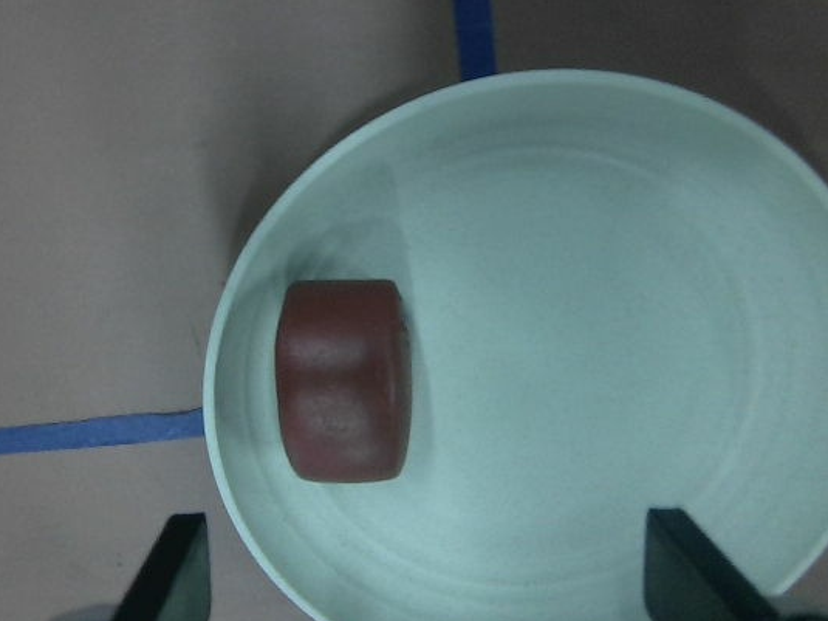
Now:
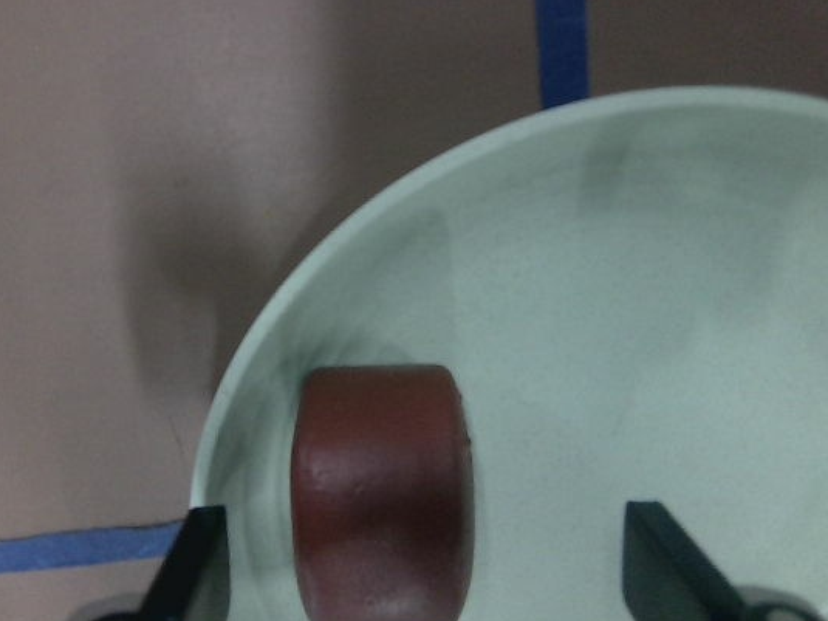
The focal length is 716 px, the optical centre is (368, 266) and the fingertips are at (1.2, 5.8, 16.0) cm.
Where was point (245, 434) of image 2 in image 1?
[245, 330]
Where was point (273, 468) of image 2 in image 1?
[267, 361]
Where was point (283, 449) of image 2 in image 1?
[273, 344]
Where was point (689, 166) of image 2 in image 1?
[571, 132]
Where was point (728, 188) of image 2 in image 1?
[602, 150]
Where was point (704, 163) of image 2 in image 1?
[583, 130]
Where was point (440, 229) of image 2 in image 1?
[388, 178]
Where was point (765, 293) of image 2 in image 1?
[639, 232]
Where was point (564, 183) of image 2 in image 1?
[478, 143]
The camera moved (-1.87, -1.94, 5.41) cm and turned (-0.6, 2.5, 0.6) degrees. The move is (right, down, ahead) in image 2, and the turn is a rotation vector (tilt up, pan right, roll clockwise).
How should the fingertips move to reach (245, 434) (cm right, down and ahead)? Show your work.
In image 1: (245, 330)
Lens distortion: small
With the camera's turn undone = (245, 330) rotated by (0.6, -2.5, -0.6) degrees = (213, 324)
Shift in y = 324 - 434 = -110 px
Pixels from centre = 324 - 266 = 58 px
Depth = (focal length * move down - pixels from centre * move ahead) / shift = (716 * (-1.94) - 58 * 5.41) / (-110) = (-1389.04 - 313.78) / (-110) = -1702.82 / (-110) = 15.5 cm
Right of the camera = (x - centre x) * depth / focal length = (245 - 368) * 15.5 / 716 = -2.7 cm
Down from the camera = (y - centre y) * depth / focal length = (434 - 266) * 15.5 / 716 = 3.6 cm
Offset = (right, down, depth) - fingertips = (-2.7, 3.6, 15.5) - (1.2, 5.8, 16.0) = (-3.9, -2.2, -0.5) cm
If I closed now, would that point be between the fingertips? no
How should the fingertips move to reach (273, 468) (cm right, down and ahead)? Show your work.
In image 1: (267, 361)
Lens distortion: small
With the camera's turn undone = (267, 361) rotated by (0.6, -2.5, -0.6) degrees = (236, 355)
Shift in y = 355 - 468 = -113 px
Pixels from centre = 355 - 266 = 89 px
Depth = (focal length * move down - pixels from centre * move ahead) / shift = (716 * (-1.94) - 89 * 5.41) / (-113) = (-1389.04 - 481.49) / (-113) = -1870.53 / (-113) = 16.6 cm
Right of the camera = (x - centre x) * depth / focal length = (273 - 368) * 16.6 / 716 = -2.2 cm
Down from the camera = (y - centre y) * depth / focal length = (468 - 266) * 16.6 / 716 = 4.7 cm
Offset = (right, down, depth) - fingertips = (-2.2, 4.7, 16.6) - (1.2, 5.8, 16.0) = (-3.4, -1.1, 0.6) cm
If I closed now, would that point be between the fingertips? maybe
